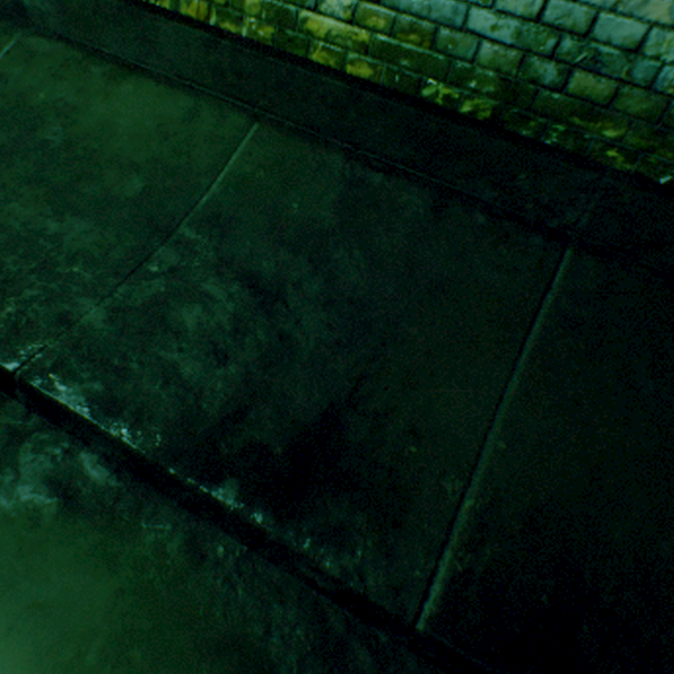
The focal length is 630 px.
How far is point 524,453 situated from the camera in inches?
74.5

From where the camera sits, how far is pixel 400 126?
7.47ft

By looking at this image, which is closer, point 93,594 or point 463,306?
point 93,594

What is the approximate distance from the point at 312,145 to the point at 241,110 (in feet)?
1.18

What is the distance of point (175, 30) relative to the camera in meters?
2.42

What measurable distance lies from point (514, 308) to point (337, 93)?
3.35 ft

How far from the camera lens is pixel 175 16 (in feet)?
8.06

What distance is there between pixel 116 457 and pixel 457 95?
1.68 meters

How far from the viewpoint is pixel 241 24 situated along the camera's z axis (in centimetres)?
241

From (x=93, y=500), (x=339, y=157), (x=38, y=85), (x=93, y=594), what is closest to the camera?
(x=93, y=594)

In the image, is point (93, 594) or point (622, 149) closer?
point (93, 594)

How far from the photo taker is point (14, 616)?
1.45 m

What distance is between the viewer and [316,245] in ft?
7.27

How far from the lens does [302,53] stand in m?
2.38

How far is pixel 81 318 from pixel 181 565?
818 millimetres

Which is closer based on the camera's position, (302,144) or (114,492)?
(114,492)

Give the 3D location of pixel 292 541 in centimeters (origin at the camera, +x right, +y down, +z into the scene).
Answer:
(-11, 49, 160)

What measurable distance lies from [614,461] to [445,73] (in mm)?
1389

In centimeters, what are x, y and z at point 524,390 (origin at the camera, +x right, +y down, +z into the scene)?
(57, 15, 201)

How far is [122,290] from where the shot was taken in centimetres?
204

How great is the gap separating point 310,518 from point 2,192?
1.66 metres

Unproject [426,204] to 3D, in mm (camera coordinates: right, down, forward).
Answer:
(317, -490, 2263)

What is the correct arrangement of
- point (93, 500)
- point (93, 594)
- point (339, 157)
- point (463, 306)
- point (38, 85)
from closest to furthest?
point (93, 594) → point (93, 500) → point (463, 306) → point (339, 157) → point (38, 85)
